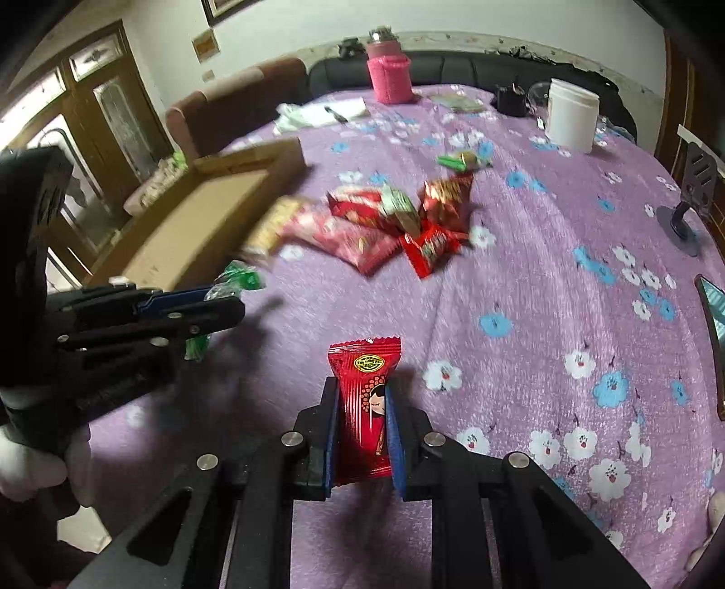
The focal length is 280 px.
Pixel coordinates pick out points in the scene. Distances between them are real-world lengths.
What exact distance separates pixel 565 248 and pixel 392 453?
0.186m

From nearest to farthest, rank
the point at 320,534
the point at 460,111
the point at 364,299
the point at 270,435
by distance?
1. the point at 320,534
2. the point at 270,435
3. the point at 364,299
4. the point at 460,111

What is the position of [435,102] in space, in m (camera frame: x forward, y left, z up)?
(0.393, -0.143, 0.390)

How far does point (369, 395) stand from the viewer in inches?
4.27

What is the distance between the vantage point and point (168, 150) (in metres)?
2.210

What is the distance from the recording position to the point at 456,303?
15.9cm

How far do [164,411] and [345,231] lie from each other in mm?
174

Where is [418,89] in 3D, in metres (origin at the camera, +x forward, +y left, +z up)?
(0.478, -0.139, 0.512)

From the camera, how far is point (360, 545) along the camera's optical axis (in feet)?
0.304

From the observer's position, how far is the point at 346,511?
4.07 inches

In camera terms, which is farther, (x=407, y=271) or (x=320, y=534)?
(x=407, y=271)

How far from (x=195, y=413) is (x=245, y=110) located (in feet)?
5.123

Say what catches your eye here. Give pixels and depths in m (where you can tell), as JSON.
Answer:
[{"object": "pen", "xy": [334, 114], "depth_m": 0.424}, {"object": "purple flowered cloth", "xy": [543, 317], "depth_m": 0.141}, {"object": "phone stand", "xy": [688, 199]}, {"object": "green candy", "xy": [458, 164], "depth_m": 0.234}, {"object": "white container", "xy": [571, 113]}, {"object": "pink-sleeved jar", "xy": [389, 76], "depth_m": 0.379}]

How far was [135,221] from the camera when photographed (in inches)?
10.57

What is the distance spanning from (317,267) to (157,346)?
0.416 feet

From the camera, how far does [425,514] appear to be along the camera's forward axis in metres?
0.097

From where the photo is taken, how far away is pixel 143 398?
151 mm

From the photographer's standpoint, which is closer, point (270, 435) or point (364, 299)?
point (270, 435)
